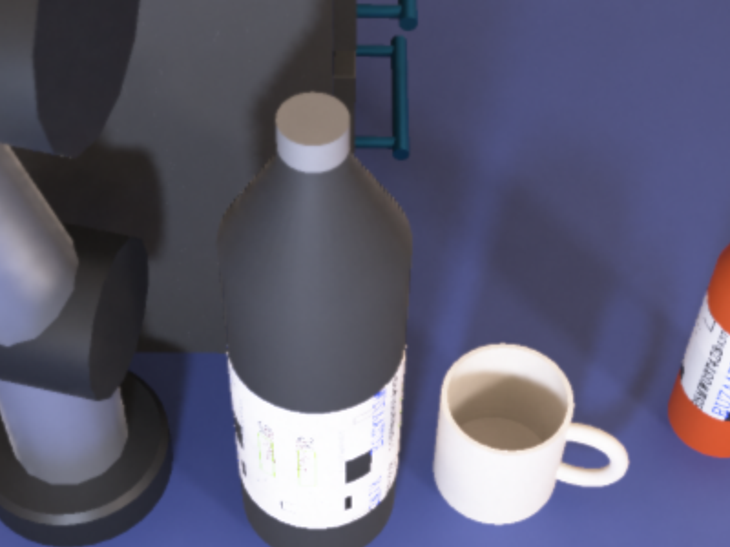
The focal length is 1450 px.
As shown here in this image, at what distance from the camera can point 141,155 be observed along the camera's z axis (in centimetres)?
75.3

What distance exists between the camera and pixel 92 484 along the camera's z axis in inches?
31.49

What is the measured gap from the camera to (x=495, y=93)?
103.7 centimetres

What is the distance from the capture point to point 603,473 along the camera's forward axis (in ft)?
2.66

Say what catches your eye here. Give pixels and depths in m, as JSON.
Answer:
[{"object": "bottle", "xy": [316, 336], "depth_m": 0.637}, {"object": "mug", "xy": [511, 418], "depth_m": 0.864}]

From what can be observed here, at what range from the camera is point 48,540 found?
80.5 cm

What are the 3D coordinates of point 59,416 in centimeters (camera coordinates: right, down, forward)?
(-15.6, 7.3, 74.5)

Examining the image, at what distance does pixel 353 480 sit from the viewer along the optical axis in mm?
747

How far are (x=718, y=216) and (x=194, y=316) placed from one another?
0.36m

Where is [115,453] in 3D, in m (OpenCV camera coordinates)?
(-0.137, 0.099, 0.804)

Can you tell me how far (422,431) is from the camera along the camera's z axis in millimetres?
864

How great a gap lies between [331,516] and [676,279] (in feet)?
0.99

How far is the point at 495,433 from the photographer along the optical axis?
860mm
